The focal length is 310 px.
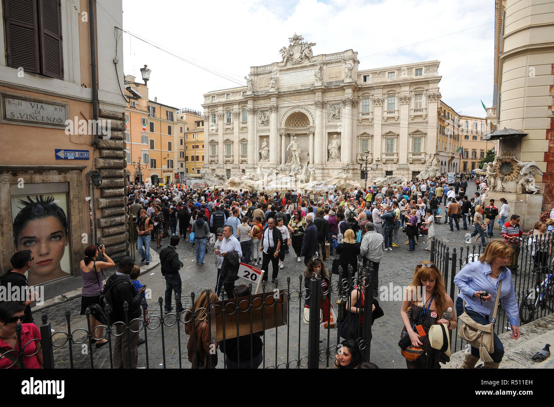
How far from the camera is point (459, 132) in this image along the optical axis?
166 ft

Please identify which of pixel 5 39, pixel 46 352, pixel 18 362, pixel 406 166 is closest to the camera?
pixel 46 352

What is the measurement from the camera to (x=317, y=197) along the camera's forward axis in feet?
60.8

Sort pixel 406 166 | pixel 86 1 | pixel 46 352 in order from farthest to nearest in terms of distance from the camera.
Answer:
pixel 406 166
pixel 86 1
pixel 46 352

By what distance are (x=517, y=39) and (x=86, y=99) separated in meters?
15.6

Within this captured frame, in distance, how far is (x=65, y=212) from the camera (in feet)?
25.7

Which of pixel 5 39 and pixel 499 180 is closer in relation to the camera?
pixel 5 39

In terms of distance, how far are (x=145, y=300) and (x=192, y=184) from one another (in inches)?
1436

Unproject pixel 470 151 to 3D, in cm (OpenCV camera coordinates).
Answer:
(3874, -1048, 6184)

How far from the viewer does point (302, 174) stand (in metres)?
31.9

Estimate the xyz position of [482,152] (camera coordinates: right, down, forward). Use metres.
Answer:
(41.87, -10.44, 63.09)

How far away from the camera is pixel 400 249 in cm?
1102

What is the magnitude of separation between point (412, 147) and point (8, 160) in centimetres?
3369

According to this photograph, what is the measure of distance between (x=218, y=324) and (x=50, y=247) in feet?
20.7

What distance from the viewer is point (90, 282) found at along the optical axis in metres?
5.29

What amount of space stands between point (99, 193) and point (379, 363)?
8.05m

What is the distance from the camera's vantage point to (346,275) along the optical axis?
7.42m

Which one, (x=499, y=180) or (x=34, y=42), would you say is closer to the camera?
(x=34, y=42)

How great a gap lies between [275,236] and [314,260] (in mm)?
2943

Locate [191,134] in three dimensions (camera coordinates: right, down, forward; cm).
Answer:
(-1546, -1250, 5566)

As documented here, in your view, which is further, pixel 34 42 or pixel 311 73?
pixel 311 73

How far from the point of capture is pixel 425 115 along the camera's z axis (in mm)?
31938

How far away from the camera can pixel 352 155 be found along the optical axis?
117 feet
